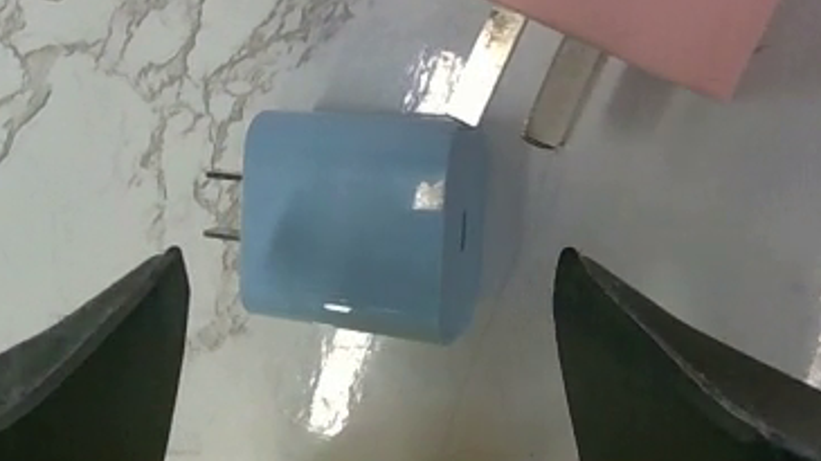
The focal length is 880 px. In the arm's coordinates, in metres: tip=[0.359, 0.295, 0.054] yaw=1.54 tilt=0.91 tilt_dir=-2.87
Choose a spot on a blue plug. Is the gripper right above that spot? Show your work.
Blue plug: at (363, 219)
Going straight down, the gripper lands at: (393, 268)
Error right in the image ≈ -0.005 m
Error up in the image ≈ 0.009 m
Image right, in the arm's axes = (cos(yaw), sin(yaw)) = (cos(1.54), sin(1.54)) = (0.031, 1.000)
Image up, in the arm's axes = (-sin(yaw), cos(yaw)) = (-1.000, 0.031)
Move = error right × image right + error up × image up = -0.005 × (0.031, 1.000) + 0.009 × (-1.000, 0.031) = (-0.009, -0.005) m
Target = tip + move = (0.359, 0.295) + (-0.009, -0.005) = (0.350, 0.290) m
Distance to move = √((-0.009)² + (-0.005)²) = 0.010 m
Lined up (within 0.02 m)? 0.010 < 0.02, so yes
